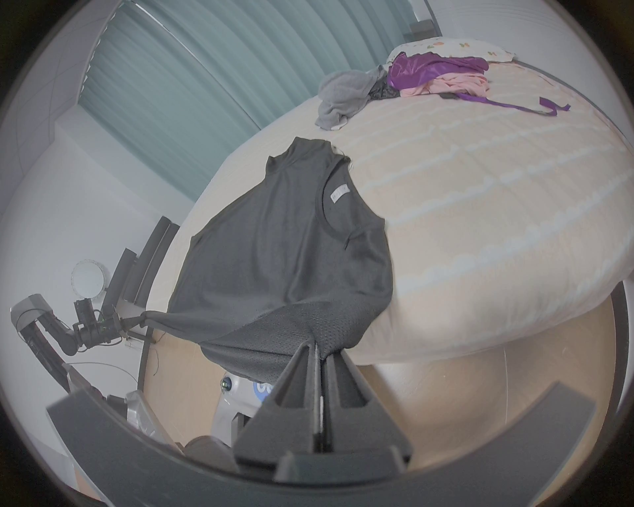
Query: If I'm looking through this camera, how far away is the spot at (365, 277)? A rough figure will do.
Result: Approximately 17 cm
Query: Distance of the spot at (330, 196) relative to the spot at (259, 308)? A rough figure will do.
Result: Approximately 20 cm
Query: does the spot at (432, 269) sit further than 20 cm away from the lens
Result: No
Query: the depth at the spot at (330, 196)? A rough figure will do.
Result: Approximately 26 cm
